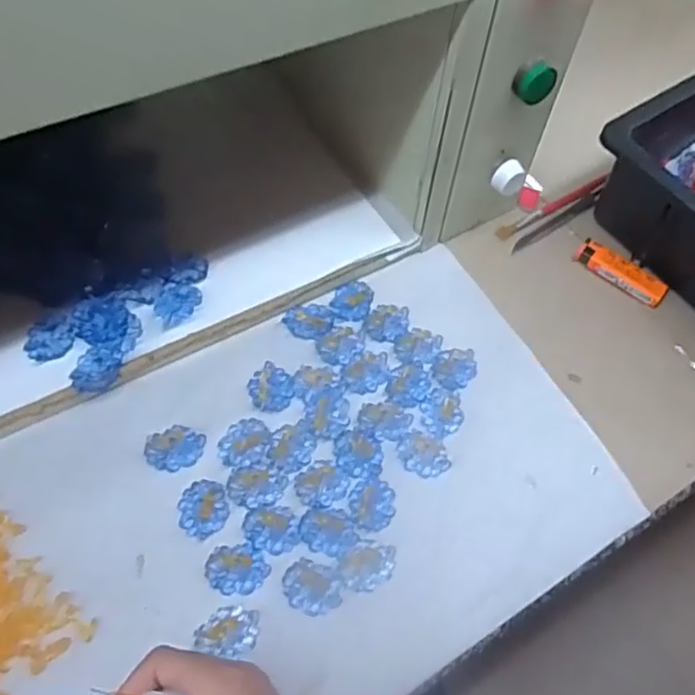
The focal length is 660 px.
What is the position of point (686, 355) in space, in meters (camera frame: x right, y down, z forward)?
(0.274, 0.006, 0.517)

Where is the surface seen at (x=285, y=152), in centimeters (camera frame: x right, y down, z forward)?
(-5.3, -17.0, 60.8)

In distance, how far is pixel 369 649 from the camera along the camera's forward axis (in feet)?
1.288

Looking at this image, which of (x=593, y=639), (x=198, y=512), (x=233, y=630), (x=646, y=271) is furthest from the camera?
(x=593, y=639)

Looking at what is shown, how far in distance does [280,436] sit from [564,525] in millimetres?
205

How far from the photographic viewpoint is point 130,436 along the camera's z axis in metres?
0.455

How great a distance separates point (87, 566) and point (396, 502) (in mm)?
197

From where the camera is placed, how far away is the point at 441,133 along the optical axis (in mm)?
461

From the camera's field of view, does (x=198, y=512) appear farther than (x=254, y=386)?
No

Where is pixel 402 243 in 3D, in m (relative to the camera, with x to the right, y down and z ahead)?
(0.045, -0.082, 0.540)

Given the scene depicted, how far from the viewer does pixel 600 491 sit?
446mm

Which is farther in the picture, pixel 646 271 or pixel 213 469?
pixel 646 271

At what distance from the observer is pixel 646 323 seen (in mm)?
536

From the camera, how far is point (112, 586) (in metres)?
0.408

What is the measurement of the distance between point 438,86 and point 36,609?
0.405m

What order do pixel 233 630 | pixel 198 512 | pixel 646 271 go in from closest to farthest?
pixel 233 630, pixel 198 512, pixel 646 271

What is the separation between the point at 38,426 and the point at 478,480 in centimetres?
29.7

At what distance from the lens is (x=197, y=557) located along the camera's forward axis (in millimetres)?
417

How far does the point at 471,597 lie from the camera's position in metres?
0.410

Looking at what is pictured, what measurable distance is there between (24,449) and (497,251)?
1.281 ft

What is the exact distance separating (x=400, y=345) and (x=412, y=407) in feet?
0.177

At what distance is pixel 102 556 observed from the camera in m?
0.417

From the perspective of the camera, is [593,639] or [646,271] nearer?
[646,271]
